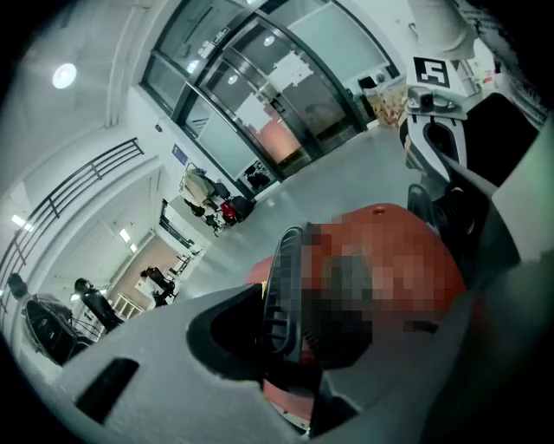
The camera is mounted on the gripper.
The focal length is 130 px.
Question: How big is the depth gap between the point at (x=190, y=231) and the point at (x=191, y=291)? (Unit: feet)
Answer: about 5.9 ft

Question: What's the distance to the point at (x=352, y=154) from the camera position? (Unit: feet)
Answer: about 4.2 ft

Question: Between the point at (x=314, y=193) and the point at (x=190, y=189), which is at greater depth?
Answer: the point at (x=190, y=189)

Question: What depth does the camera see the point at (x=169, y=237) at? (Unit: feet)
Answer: about 19.4 ft

